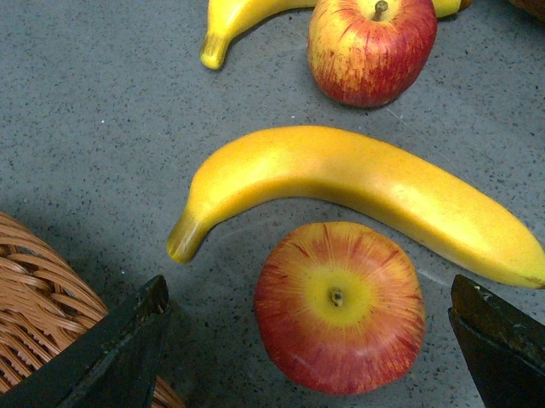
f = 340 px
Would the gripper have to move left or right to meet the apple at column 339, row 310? Right
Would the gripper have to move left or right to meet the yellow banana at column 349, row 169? Right
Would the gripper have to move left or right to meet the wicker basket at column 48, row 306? Left
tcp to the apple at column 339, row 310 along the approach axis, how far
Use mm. About 8 millimeters
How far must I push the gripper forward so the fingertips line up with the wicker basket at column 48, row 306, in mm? About 12 millimeters
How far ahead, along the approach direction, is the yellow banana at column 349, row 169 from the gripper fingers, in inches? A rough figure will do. About 3 inches
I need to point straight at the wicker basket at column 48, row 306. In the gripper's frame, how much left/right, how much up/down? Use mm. 91 millimeters to the left, 23 millimeters down
